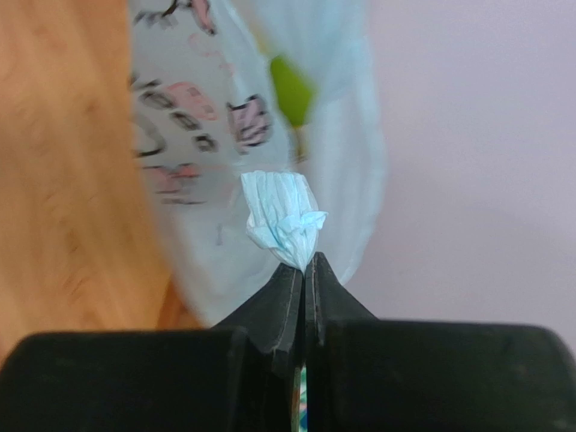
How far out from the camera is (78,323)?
1.482 ft

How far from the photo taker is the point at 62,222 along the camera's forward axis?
467 mm

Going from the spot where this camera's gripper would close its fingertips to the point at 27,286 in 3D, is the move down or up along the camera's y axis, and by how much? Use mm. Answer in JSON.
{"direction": "down", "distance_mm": 60}

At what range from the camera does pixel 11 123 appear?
0.457m

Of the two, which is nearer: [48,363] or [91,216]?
[48,363]

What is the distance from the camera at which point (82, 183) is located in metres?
0.493

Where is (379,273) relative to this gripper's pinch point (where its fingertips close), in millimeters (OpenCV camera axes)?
(141, 76, 462)

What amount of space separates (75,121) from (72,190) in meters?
0.094

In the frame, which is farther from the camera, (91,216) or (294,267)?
(91,216)

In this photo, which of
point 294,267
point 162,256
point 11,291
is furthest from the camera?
point 162,256

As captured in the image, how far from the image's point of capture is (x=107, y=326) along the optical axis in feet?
1.545

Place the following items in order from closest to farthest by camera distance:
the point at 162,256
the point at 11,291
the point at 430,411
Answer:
the point at 430,411
the point at 11,291
the point at 162,256

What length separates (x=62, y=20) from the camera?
1.726 ft

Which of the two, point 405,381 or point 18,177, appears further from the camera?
point 18,177

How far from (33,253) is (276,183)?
415mm

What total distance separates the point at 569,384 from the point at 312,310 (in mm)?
62

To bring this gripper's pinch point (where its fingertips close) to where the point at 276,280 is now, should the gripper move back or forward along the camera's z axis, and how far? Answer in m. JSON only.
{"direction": "back", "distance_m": 0.038}

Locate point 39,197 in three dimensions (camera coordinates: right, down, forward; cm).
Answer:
(-28.9, -2.2, 45.8)

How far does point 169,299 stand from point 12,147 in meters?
0.258

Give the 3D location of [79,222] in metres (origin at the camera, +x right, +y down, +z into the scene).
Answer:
(-0.254, 0.008, 0.480)

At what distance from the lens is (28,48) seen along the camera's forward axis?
0.489 metres

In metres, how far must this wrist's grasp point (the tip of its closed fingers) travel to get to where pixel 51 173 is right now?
0.439

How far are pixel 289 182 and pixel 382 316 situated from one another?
0.530 m

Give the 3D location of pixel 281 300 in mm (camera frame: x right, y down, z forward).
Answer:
(-1, 21, 95)

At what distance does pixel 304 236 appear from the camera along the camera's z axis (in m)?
0.131

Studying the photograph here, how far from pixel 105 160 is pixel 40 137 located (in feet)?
0.250

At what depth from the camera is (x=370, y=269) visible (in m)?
0.616
